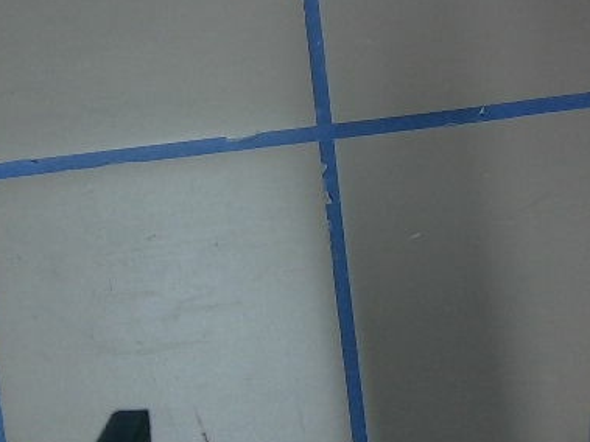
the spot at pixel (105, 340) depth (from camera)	19.3 inches
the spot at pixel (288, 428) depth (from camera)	19.6 inches
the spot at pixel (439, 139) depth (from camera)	18.3 inches
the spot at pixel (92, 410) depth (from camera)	19.6 inches
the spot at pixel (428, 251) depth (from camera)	18.7 inches
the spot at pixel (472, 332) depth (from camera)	19.1 inches
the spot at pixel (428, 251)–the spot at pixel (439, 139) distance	2.9 inches
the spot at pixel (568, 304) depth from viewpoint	18.9 inches
